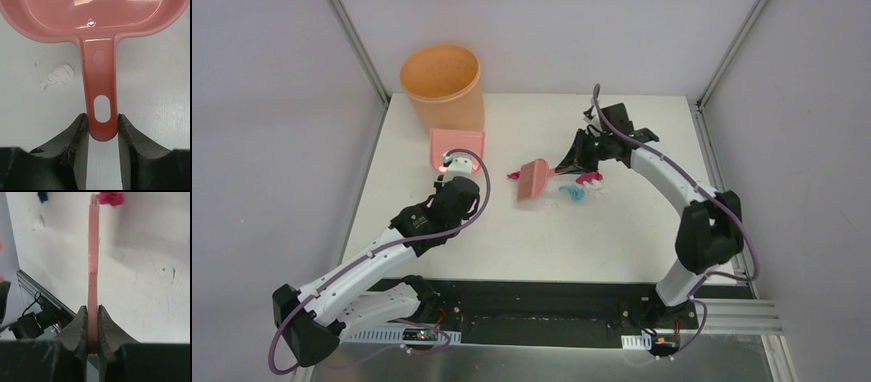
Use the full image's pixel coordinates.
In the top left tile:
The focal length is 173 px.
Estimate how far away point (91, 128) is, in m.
0.13
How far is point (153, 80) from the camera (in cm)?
29.6
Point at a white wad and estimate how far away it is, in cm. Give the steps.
Location: (58, 75)
Edges: (38, 90), (72, 69)
Size in pixels = √((72 − 38)² + (90 − 69)²) = 40 px
True size ≈ 8.2 cm
Depth = focal length × true size ÷ size in pixels = 173 × 8.2 ÷ 40 = 35.5 cm
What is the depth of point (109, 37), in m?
0.12
